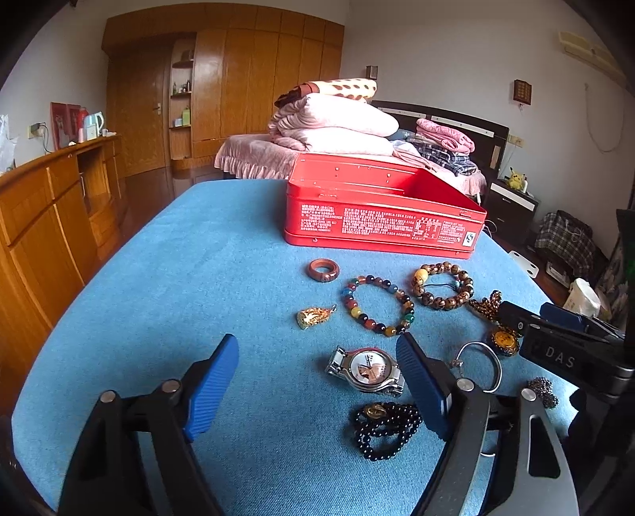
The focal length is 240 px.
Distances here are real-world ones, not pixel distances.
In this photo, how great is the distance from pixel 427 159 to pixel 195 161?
280.5 centimetres

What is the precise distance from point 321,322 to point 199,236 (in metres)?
0.190

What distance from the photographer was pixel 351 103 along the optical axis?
104.9 centimetres

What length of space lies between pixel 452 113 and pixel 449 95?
0.796ft

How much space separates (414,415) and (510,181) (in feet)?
7.499

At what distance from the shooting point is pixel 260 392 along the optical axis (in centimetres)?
12.7

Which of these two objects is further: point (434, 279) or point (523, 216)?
point (523, 216)

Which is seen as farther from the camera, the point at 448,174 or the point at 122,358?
the point at 448,174

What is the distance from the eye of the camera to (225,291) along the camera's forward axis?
195 millimetres

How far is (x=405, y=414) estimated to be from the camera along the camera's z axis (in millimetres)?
113

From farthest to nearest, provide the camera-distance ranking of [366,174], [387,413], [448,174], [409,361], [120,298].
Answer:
1. [448,174]
2. [366,174]
3. [120,298]
4. [387,413]
5. [409,361]

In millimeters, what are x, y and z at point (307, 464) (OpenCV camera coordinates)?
(-5, 98, 94)

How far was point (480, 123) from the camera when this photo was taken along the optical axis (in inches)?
67.48

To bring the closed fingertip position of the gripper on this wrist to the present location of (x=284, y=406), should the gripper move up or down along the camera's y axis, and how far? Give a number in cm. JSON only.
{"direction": "down", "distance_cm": 4.2}

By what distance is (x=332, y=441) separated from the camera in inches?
4.19

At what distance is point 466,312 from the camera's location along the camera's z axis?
0.636 feet

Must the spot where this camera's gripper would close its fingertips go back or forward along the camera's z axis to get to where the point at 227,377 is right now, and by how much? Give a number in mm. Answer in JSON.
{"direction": "back", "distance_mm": 42}

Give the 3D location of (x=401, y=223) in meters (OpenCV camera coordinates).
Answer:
(0.090, -0.050, 0.249)

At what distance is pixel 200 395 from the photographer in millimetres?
64

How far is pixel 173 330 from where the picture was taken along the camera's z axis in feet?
0.504

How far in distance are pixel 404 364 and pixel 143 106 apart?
4.011 metres

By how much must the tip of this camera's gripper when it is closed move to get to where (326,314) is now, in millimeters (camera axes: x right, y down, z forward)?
(7, -2, 49)

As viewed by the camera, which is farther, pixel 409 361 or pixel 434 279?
pixel 434 279

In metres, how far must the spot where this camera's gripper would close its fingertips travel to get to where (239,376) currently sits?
0.056

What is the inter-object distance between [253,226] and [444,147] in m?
1.745

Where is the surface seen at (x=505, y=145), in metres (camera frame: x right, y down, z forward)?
(1.841, -1.217, 1.607)

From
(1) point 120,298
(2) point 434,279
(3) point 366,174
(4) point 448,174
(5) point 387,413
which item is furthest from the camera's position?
(4) point 448,174
